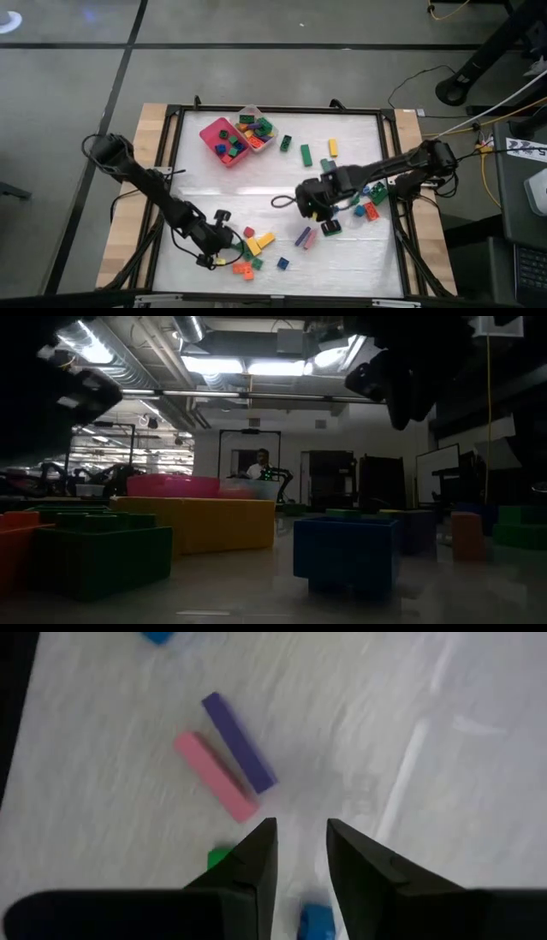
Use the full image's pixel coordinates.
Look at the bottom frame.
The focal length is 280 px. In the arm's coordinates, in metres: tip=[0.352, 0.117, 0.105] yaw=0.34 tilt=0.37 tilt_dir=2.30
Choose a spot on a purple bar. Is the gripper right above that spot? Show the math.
Purple bar: pixel (239, 743)
Where the gripper would land: (307, 807)
Error right in the image ≈ -0.046 m
Error up in the image ≈ 0.046 m
Image right, in the arm's axes = (cos(yaw), sin(yaw)) = (cos(0.34), sin(0.34)) = (0.943, 0.333)
Image up, in the arm's axes = (-sin(yaw), cos(yaw)) = (-0.333, 0.943)
Move = error right · image right + error up · image up = -0.046 · (0.943, 0.333) + 0.046 · (-0.333, 0.943) = (-0.059, 0.028) m
Target = tip + move = (0.352, 0.117) + (-0.059, 0.028) = (0.293, 0.145) m
Distance to move = √((-0.059)² + 0.028²) = 0.065 m
Lined up (within 0.02 m)? 0.065 ≥ 0.02, so no
